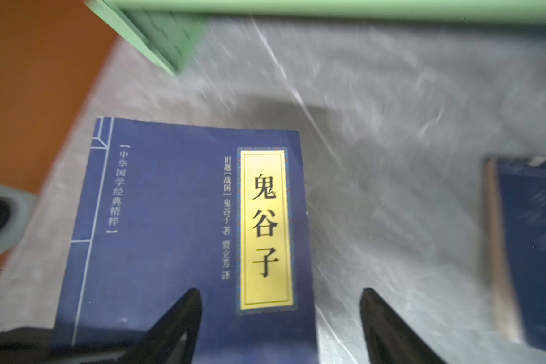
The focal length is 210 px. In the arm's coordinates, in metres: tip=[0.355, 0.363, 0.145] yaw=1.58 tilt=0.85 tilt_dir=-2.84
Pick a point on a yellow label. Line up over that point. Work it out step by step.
Yellow label: at (266, 274)
Going straight down, the gripper lands at: (293, 289)
Gap right in the picture ≈ -0.015 m
Gap up in the picture ≈ 0.008 m
Picture right, in the arm's axes = (cos(yaw), sin(yaw)) = (cos(1.58), sin(1.58)) = (-0.009, 1.000)
Picture up, in the arm's axes = (-sin(yaw), cos(yaw)) = (-1.000, -0.009)
Move = gap right × picture right + gap up × picture up = -0.015 × (-0.009, 1.000) + 0.008 × (-1.000, -0.009) = (-0.008, -0.015) m
Target = tip + move = (0.355, 0.363) + (-0.008, -0.015) = (0.347, 0.348) m
Distance to move = √((-0.008)² + (-0.015)²) = 0.017 m
Lined up before moving (within 0.02 m)? 0.017 < 0.02, so yes
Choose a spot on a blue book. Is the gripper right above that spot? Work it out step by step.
Blue book: at (192, 215)
Going straight down, the gripper lands at: (293, 289)
Gap right in the picture ≈ -0.054 m
Gap up in the picture ≈ 0.039 m
Picture right, in the arm's axes = (cos(yaw), sin(yaw)) = (cos(1.58), sin(1.58)) = (-0.009, 1.000)
Picture up, in the arm's axes = (-sin(yaw), cos(yaw)) = (-1.000, -0.009)
Move = gap right × picture right + gap up × picture up = -0.054 × (-0.009, 1.000) + 0.039 × (-1.000, -0.009) = (-0.039, -0.054) m
Target = tip + move = (0.355, 0.363) + (-0.039, -0.054) = (0.316, 0.309) m
Distance to move = √((-0.039)² + (-0.054)²) = 0.067 m
Lined up (within 0.02 m)? 0.067 ≥ 0.02, so no
